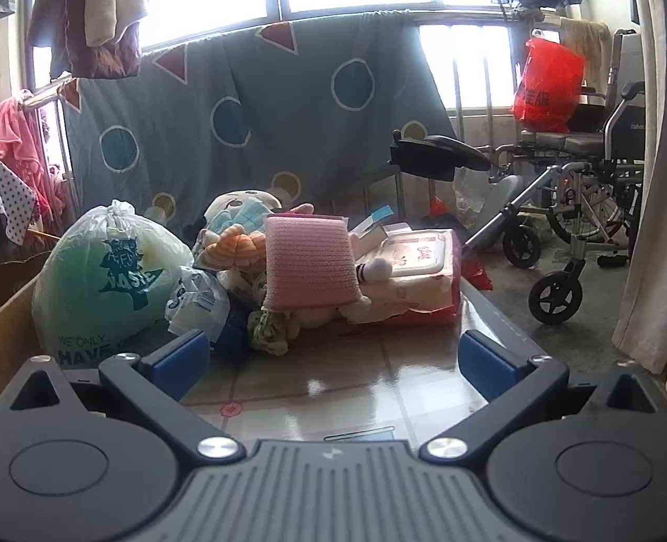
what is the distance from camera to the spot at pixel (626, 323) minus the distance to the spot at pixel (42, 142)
Approximately -73 centimeters
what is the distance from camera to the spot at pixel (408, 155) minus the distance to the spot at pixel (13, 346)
Approximately 87 centimeters
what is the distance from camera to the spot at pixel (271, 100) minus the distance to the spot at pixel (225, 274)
Approximately 107 centimeters
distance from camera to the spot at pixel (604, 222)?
Approximately 97 centimeters
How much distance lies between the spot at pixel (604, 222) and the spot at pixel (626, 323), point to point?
Approximately 32 centimeters
